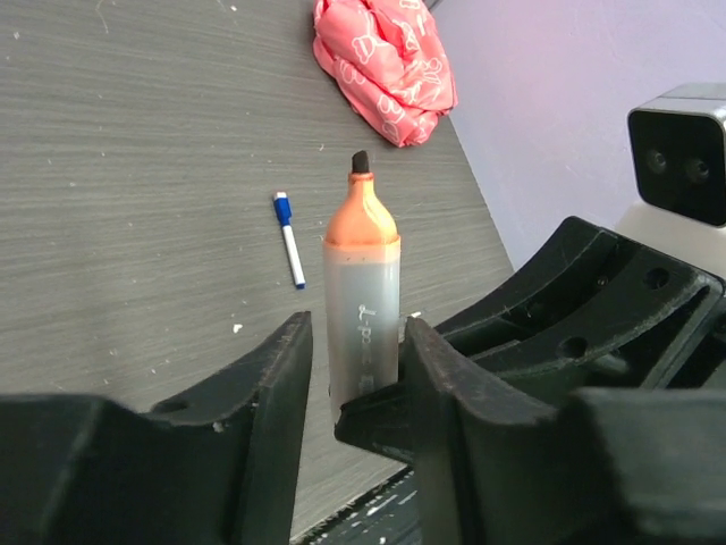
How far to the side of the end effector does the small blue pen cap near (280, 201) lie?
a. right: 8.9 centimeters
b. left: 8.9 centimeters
b
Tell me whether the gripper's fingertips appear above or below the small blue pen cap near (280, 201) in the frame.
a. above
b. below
b
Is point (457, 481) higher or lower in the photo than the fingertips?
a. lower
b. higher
a
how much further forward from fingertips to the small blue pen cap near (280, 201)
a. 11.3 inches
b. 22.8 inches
a
